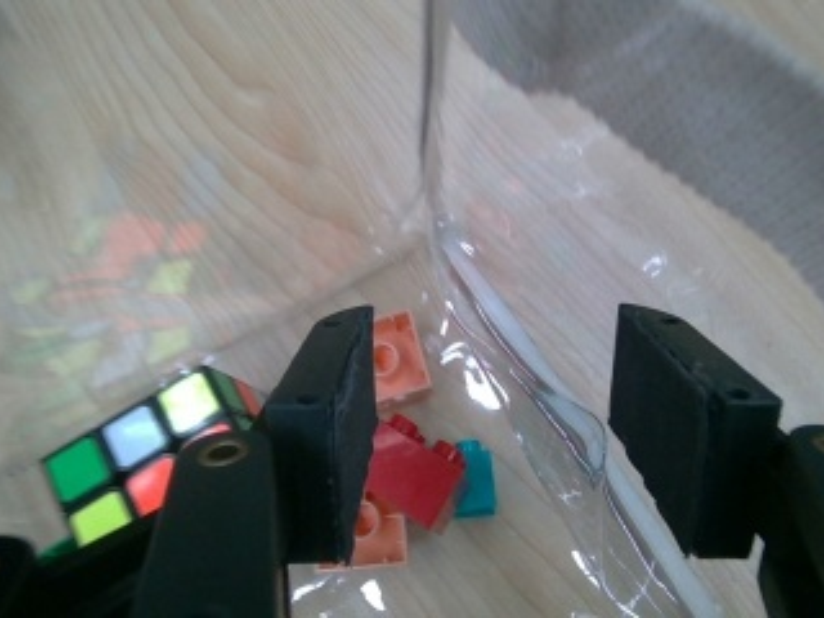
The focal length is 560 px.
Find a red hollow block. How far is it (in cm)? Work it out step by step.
Pixel: (415, 472)
Endpoints: (394, 505), (429, 448)
Apparent size = sqrt((429 - 394)**2 + (505 - 448)**2) = 67 px
Actual size ~ 2.2 cm
Depth = focal length * actual size / apparent size = 560 * 2.2 / 67 = 18.4 cm
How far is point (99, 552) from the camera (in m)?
0.063
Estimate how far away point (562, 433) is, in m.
0.222
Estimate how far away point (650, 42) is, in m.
0.078
